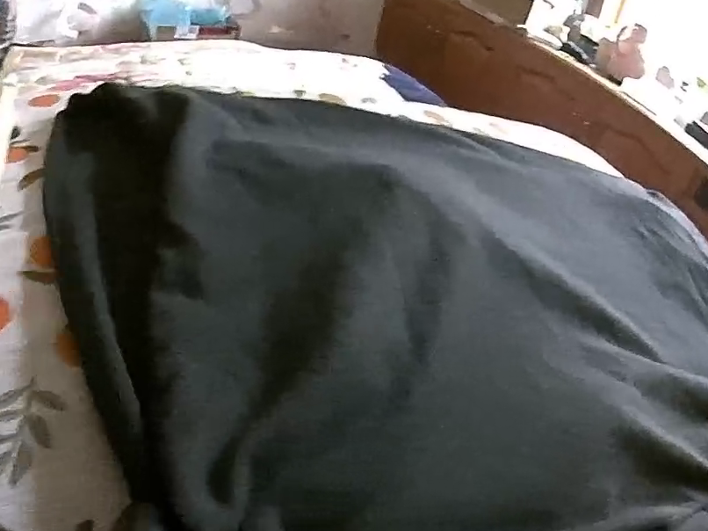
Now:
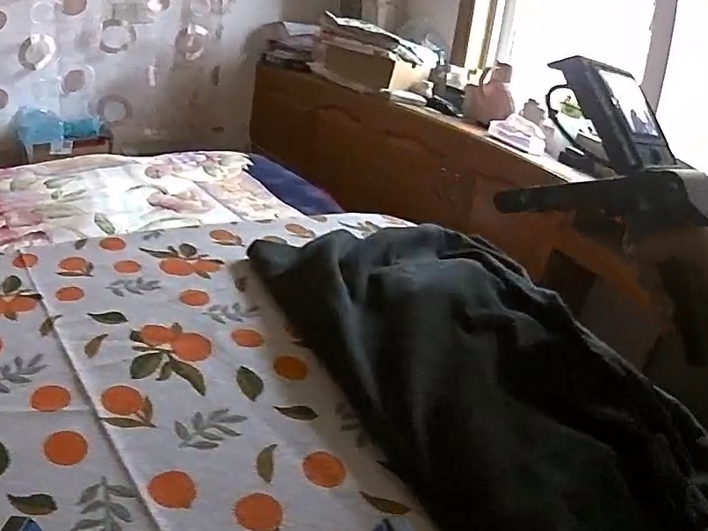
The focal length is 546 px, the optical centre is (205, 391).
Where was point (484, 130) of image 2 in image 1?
[617, 85]
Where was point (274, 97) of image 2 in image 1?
[405, 13]
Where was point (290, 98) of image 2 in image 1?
[422, 18]
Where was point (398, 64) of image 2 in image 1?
[536, 4]
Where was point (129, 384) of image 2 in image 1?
hidden
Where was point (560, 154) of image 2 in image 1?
[687, 126]
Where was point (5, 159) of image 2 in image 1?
[128, 37]
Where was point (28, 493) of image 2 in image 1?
hidden
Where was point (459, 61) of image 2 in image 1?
[595, 14]
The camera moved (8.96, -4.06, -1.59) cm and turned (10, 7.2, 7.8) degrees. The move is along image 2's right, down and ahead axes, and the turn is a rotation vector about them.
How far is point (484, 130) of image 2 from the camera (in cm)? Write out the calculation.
In image 1: (617, 85)
Lens distortion: too large to triangulate
Depth ≈ 139.9 cm
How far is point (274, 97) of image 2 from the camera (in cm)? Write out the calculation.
In image 1: (405, 13)
Lens distortion: too large to triangulate
Depth ≈ 200.4 cm
